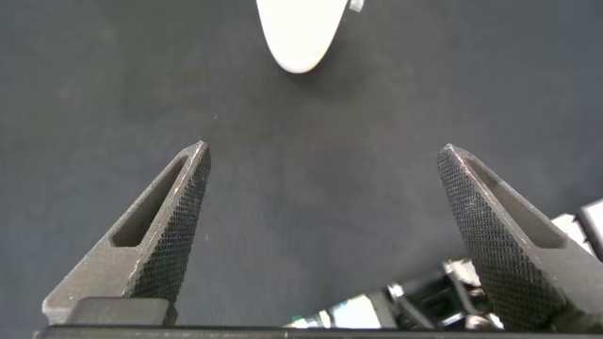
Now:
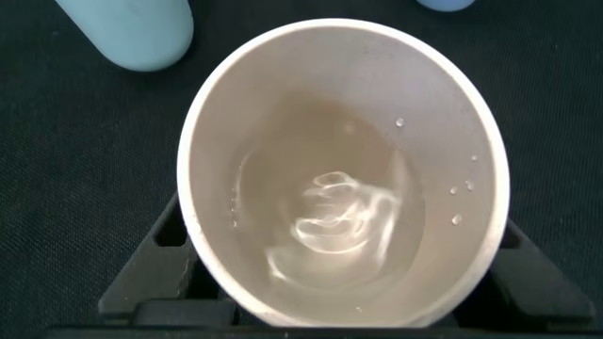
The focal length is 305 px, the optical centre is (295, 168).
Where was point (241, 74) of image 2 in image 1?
out of view
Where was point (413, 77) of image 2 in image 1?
out of view
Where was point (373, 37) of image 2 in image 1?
out of view
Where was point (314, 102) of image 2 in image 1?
out of view
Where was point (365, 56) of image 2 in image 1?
out of view
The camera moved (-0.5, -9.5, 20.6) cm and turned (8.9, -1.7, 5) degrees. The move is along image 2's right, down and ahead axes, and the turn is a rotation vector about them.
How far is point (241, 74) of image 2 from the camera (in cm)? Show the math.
Match in image 1: out of view, so can't triangulate
Depth by eye ≈ 8.7 cm
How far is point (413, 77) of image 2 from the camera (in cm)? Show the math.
Match in image 1: out of view, so can't triangulate
Depth by eye ≈ 8.9 cm
